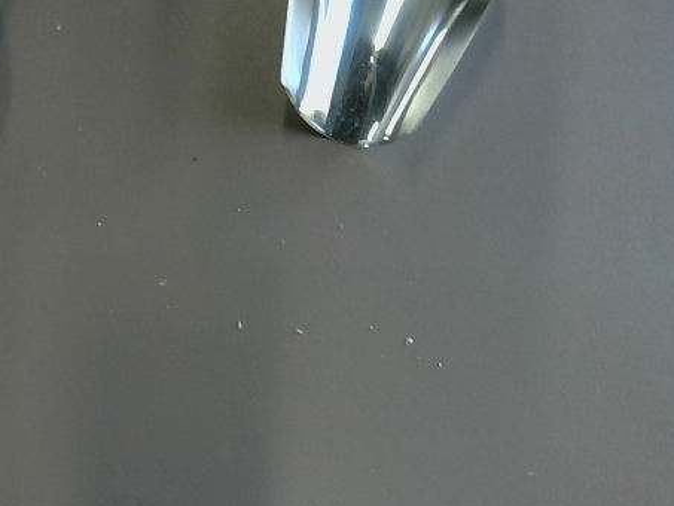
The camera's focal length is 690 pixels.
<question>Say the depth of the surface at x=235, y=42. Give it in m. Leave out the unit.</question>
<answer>0.334</answer>
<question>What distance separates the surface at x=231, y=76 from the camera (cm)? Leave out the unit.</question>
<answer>33.3</answer>
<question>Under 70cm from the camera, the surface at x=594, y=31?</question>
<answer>Yes</answer>
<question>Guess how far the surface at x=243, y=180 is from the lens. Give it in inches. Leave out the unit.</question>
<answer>13.0</answer>
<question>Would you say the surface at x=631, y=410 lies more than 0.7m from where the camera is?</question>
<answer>No</answer>
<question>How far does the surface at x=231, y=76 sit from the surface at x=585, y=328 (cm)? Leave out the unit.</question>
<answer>20.6</answer>
